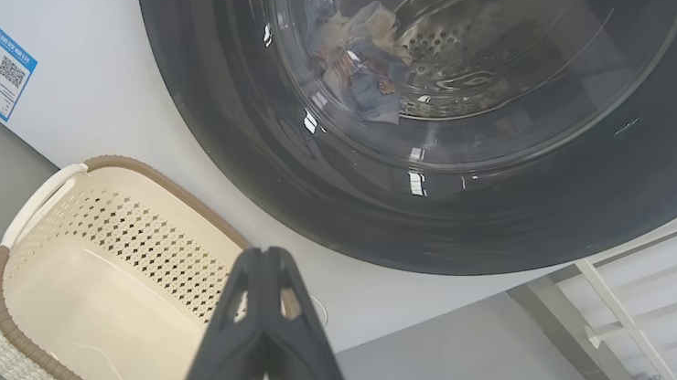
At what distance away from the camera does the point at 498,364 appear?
1.129 metres

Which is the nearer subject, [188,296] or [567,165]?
[567,165]

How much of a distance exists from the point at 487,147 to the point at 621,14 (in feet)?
0.443

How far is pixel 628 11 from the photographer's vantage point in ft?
1.050

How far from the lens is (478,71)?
0.401m

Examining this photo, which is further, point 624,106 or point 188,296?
point 188,296

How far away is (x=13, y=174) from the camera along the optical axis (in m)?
0.443

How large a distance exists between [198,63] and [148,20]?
0.162ft

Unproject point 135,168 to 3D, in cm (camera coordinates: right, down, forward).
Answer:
(-19.8, -2.1, 41.6)

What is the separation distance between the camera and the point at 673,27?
1.023 ft

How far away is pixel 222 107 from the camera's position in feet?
1.175

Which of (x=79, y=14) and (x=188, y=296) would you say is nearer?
(x=79, y=14)

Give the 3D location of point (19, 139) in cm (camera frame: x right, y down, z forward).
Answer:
(-36.6, -5.8, 46.6)

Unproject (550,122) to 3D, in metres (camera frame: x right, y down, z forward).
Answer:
(0.171, -0.055, 0.382)

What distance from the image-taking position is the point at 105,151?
17.35 inches

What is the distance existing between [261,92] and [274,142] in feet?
0.146

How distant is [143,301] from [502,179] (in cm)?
40.3

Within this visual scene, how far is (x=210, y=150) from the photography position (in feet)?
1.254

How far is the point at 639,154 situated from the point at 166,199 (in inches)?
16.23

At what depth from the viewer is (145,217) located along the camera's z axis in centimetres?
45.8

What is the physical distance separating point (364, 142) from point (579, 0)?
0.627ft
